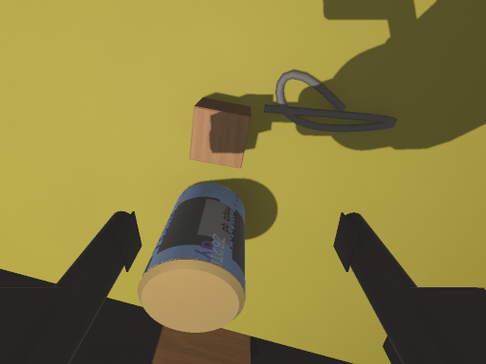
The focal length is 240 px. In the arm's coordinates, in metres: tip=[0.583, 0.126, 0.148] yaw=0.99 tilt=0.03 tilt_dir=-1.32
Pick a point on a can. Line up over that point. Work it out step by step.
Can: pixel (198, 263)
Where the gripper would land: (241, 150)
Gap right in the image ~ -0.025 m
Gap up in the image ~ -0.050 m
Image right, in the arm's axes = (cos(yaw), sin(yaw)) = (cos(0.99), sin(0.99)) = (0.549, 0.836)
Image up, in the arm's axes = (-sin(yaw), cos(yaw)) = (-0.836, 0.549)
Move = gap right * image right + gap up * image up = -0.025 * (0.549, 0.836) + (-0.050) * (-0.836, 0.549) = (0.028, -0.048) m
Target = tip + move = (0.583, 0.126) + (0.028, -0.048) = (0.611, 0.078) m
Distance to move = sqrt(0.028**2 + (-0.048)**2) = 0.056 m
Lined up to begin with (within 0.02 m)? 0.056 >= 0.02, so no
